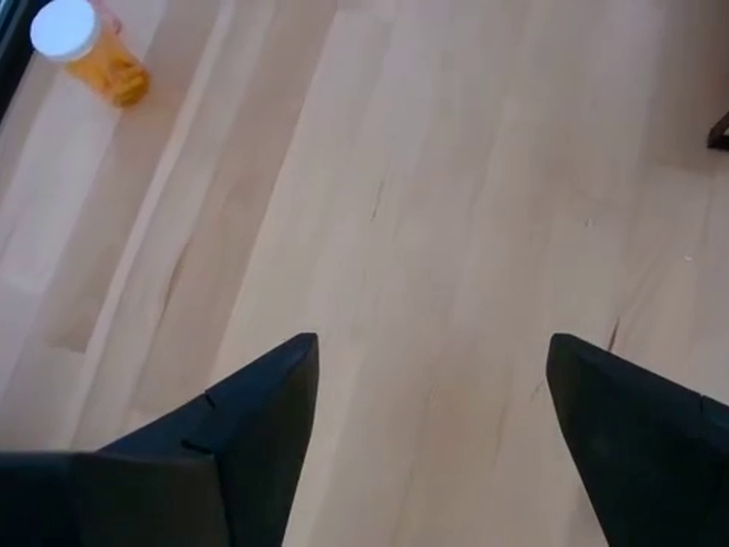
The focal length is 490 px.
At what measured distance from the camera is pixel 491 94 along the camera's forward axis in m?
0.341

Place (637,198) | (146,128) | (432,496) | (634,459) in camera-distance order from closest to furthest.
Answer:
(634,459), (432,496), (637,198), (146,128)

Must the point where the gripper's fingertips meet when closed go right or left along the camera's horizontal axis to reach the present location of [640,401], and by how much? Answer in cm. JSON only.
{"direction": "right", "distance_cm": 2.7}

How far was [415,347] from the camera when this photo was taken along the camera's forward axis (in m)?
0.309

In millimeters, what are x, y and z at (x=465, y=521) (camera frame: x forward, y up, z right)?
(280, -144, 59)

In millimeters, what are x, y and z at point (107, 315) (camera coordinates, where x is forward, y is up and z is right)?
(349, -29, -179)

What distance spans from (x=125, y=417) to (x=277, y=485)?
11.52 inches

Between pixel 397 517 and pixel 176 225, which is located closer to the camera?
pixel 397 517

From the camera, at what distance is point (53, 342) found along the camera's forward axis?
1.150 feet

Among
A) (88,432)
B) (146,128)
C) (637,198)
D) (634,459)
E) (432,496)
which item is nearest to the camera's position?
(634,459)

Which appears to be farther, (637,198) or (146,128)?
(146,128)

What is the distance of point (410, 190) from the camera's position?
33.4cm

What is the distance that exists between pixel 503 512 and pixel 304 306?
17.4 cm

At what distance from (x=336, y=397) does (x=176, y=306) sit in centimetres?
12.8

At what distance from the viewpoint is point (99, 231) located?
366mm

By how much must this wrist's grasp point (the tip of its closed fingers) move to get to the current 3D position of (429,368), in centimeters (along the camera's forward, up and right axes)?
(19.5, -3.9, 2.5)

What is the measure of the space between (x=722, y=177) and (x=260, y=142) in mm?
311

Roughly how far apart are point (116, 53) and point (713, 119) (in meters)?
0.411

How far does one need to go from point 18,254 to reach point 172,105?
0.518ft

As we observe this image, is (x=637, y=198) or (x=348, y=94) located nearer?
(x=637, y=198)

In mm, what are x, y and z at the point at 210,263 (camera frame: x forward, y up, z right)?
(345, 7, -106)

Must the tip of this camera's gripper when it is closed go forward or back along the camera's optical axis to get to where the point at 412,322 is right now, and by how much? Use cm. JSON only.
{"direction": "forward", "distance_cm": 20.4}

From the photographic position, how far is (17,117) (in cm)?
40.2

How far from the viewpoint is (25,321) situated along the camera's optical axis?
14.10 inches

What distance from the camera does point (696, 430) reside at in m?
0.063

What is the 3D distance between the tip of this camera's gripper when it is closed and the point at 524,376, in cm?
20.7

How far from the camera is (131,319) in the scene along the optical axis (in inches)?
13.58
